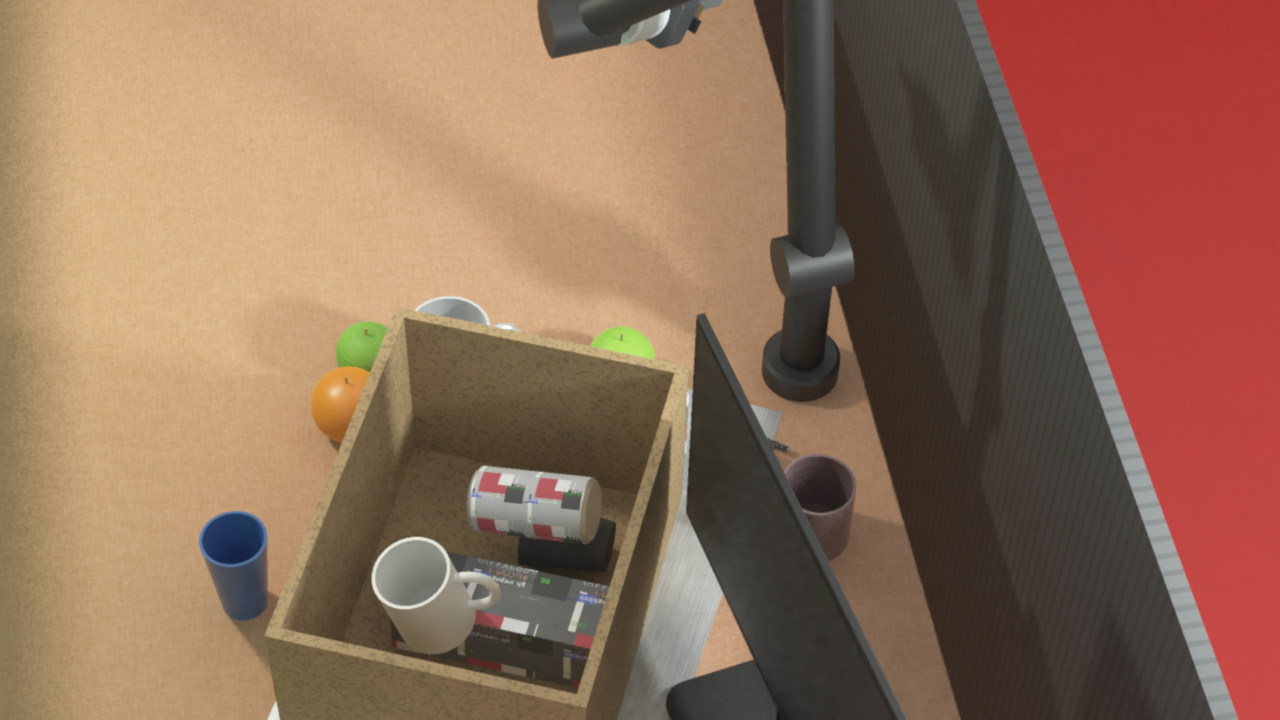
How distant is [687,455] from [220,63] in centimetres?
80.3

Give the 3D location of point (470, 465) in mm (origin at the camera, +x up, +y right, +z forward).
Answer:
(-112, -179, 2676)

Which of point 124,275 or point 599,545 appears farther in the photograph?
point 124,275

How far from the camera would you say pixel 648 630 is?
8.381 feet

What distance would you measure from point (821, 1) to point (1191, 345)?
1.509 m

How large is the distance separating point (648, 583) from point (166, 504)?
20.57 inches

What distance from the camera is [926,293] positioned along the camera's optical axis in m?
2.962

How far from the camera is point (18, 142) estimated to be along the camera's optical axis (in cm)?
296.1

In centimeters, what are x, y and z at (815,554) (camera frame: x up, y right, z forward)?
(-16.5, 14.8, 214.2)

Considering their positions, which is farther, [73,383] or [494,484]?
[73,383]

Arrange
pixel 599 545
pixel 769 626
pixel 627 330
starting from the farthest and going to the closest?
pixel 627 330 → pixel 599 545 → pixel 769 626

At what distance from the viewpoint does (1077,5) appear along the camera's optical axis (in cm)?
418.0

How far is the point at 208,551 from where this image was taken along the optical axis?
250.4 cm

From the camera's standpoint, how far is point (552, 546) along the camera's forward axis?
100.20 inches

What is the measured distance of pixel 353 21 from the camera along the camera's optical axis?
3097mm

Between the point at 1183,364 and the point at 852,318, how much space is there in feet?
1.969

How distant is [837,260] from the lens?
2.591 meters

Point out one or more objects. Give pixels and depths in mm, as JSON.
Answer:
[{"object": "cup", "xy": [237, 562], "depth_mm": 2554}, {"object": "can", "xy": [534, 504], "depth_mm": 2480}]
